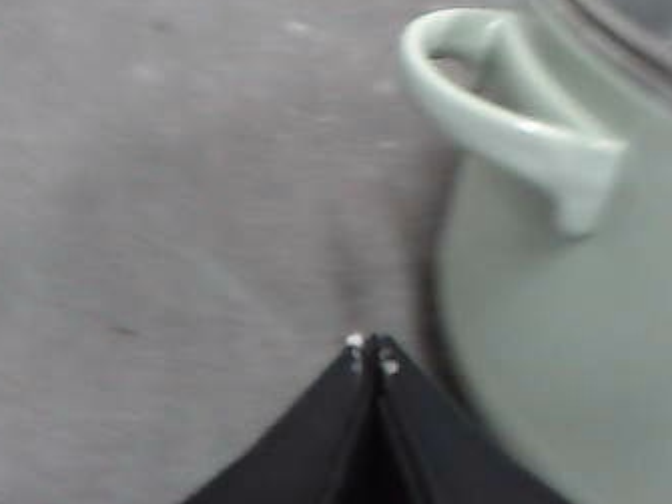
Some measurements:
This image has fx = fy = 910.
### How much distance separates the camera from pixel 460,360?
About 27.2 centimeters.

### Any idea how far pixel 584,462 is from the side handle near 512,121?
About 9.1 centimeters.

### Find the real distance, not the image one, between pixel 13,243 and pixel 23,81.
About 12.5 centimeters.

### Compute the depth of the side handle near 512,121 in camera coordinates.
About 19.2 centimeters.

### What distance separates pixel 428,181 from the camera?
About 40.0 centimeters.

